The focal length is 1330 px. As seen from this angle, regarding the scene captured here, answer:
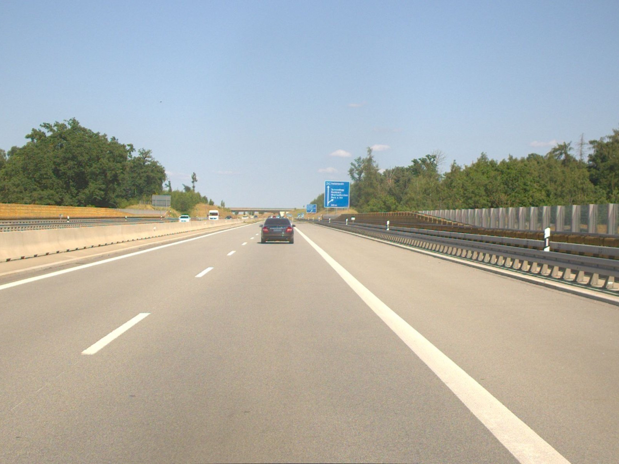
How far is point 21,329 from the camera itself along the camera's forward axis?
17216mm

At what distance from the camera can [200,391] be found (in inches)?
442

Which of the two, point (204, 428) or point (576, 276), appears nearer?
point (204, 428)

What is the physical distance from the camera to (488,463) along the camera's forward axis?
8.16 meters

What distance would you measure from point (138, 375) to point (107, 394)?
1247 mm

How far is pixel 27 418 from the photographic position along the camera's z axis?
9.68 metres

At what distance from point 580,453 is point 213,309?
12887mm

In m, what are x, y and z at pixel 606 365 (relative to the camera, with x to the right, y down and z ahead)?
(3.01, 1.34, 13.45)

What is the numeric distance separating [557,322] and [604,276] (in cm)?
930

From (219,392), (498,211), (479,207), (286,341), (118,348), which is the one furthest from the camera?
(479,207)

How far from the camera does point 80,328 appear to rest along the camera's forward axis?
56.7 ft

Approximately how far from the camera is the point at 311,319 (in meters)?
19.1

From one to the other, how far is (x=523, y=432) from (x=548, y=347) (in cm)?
598

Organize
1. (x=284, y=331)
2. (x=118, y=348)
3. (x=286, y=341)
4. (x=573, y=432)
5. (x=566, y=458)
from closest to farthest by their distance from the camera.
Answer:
(x=566, y=458) → (x=573, y=432) → (x=118, y=348) → (x=286, y=341) → (x=284, y=331)

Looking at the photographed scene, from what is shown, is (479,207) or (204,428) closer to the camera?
(204,428)

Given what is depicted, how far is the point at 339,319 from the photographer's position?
62.6ft

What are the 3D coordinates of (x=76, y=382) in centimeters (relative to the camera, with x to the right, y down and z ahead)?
(-207, 134, 1179)

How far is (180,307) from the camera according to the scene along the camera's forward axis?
68.6 ft

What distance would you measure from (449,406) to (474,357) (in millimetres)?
3631

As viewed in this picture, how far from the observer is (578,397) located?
36.4 ft

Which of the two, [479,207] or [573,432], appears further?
[479,207]

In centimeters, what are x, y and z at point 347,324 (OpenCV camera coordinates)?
(52, 126, 1809)

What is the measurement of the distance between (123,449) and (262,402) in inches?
91.4
